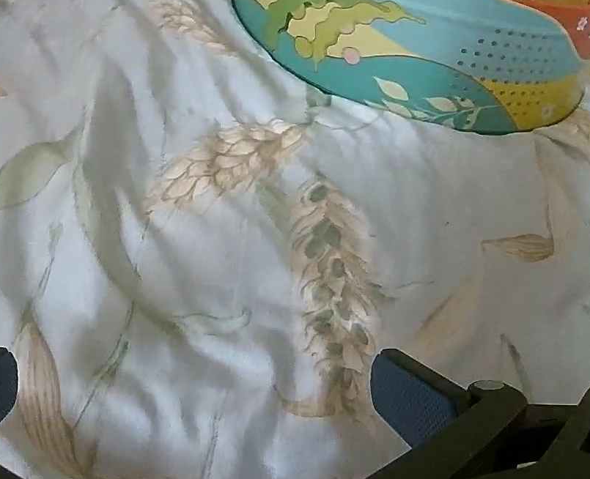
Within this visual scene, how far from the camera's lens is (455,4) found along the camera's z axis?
0.754ft

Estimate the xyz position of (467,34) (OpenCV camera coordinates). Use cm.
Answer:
(8.6, -9.6, 24.1)

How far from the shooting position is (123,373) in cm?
17.2

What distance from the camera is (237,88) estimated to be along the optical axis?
264 mm

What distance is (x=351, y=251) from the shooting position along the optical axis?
0.720ft

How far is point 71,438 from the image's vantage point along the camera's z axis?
0.153 m

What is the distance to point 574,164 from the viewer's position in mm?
269

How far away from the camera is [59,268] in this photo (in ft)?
0.612

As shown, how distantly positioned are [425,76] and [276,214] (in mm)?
111

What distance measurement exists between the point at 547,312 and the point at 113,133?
20.1 centimetres

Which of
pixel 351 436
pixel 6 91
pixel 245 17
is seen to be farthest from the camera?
pixel 245 17

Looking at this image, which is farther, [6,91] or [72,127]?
[6,91]

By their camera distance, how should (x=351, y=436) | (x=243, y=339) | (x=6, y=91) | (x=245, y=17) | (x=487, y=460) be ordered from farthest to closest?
(x=245, y=17) → (x=6, y=91) → (x=243, y=339) → (x=351, y=436) → (x=487, y=460)

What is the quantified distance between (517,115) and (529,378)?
5.99 inches

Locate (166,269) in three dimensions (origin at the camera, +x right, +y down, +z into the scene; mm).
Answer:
(-48, 11, 201)

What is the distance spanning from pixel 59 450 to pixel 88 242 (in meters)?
0.077

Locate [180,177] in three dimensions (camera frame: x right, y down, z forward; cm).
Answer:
(-4.7, -2.6, 22.4)

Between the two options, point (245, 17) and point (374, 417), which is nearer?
point (374, 417)

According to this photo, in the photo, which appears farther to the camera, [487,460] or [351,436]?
[351,436]

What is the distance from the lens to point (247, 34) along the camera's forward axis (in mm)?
307

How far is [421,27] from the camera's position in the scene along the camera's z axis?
24.3 cm

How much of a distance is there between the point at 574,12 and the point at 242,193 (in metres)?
0.191
